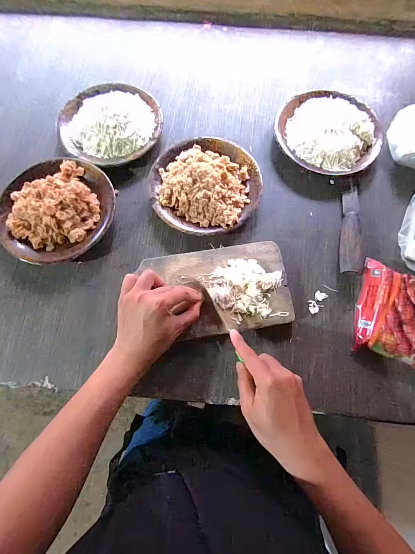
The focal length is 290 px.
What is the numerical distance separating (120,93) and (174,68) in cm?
13.9

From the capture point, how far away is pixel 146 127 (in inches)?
20.22

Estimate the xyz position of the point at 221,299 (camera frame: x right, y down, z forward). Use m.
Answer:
(0.021, 0.034, 0.429)

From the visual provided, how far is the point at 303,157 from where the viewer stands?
505mm

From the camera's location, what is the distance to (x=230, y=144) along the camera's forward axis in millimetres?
508

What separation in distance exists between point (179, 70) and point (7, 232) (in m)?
0.455

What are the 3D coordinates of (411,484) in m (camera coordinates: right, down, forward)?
(0.587, 0.595, 0.833)

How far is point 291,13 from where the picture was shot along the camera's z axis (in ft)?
2.041

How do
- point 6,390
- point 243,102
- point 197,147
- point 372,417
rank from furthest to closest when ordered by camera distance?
point 6,390
point 243,102
point 197,147
point 372,417

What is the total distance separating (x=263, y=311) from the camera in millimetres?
428

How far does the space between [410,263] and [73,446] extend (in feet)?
1.753

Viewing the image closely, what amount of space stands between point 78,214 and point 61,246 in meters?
0.057

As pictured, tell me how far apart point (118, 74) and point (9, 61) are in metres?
0.225

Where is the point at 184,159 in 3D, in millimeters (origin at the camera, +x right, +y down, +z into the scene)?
(-40, -200, 496)

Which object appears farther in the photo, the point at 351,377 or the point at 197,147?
the point at 197,147

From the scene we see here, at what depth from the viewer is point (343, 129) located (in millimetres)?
501

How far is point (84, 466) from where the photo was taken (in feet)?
1.054

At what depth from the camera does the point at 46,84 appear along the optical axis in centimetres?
58.2

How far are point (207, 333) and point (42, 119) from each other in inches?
20.26

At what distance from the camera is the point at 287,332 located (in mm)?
435

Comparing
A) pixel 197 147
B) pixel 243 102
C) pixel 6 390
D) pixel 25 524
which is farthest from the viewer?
pixel 6 390

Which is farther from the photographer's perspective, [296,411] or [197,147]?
[197,147]

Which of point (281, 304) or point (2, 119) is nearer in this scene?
point (281, 304)
